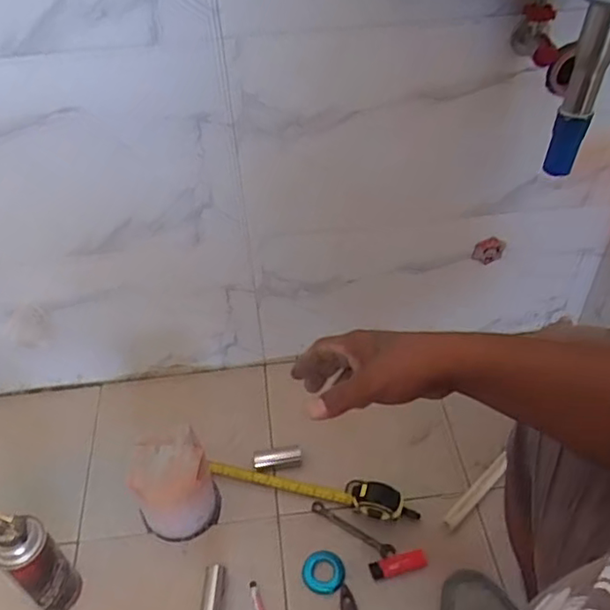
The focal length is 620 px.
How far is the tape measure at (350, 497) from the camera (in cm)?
94.3
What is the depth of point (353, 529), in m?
0.912
